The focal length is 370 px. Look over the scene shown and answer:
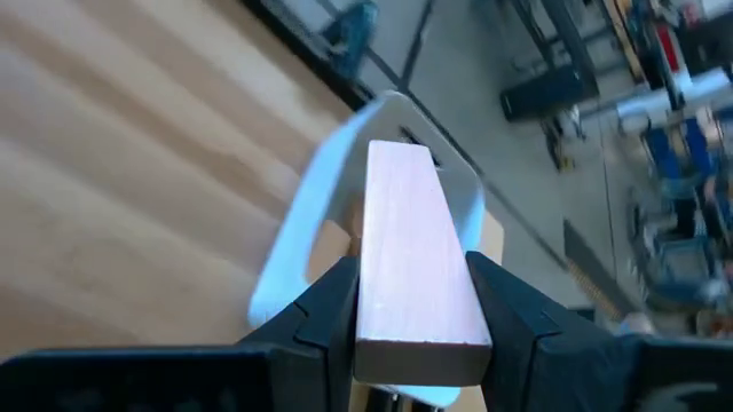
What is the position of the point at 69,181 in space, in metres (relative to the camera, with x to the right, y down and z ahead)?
(-0.162, -0.013, 0.196)

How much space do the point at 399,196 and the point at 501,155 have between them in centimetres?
301.1

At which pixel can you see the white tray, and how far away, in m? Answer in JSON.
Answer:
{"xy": [300, 234], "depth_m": 0.249}

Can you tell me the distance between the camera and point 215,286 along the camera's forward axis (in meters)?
0.24

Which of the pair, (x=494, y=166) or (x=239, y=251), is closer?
(x=239, y=251)

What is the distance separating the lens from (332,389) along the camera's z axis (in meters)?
0.07

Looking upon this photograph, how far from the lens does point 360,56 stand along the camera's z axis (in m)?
0.38

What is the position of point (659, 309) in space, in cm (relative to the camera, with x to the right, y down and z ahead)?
(340.3, 123.2, 440.2)

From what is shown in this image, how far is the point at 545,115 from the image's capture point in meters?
3.35

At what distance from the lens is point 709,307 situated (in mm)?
4127

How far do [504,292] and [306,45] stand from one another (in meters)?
0.31

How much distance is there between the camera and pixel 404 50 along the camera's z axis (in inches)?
89.45

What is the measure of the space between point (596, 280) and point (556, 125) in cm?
165.1

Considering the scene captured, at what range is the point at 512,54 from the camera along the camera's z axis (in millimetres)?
3640

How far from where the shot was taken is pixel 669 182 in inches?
172.49

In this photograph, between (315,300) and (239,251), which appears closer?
(315,300)

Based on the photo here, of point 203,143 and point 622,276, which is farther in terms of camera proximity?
point 622,276

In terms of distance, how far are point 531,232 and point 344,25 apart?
9.817ft
